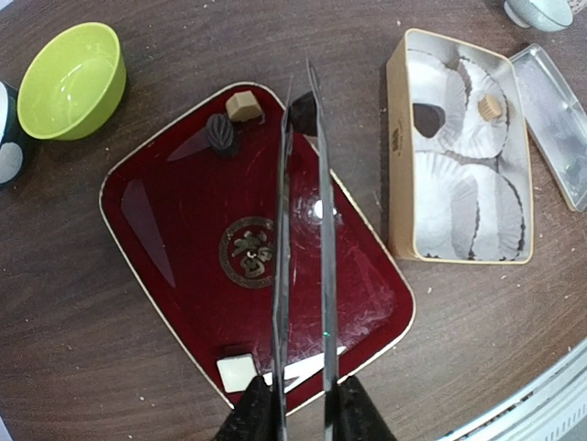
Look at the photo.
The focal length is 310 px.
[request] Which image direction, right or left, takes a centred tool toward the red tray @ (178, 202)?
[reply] left
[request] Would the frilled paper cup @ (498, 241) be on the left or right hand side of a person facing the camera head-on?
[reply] left
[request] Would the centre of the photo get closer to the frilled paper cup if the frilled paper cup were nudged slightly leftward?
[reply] yes
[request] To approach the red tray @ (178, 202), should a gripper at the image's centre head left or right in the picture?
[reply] left
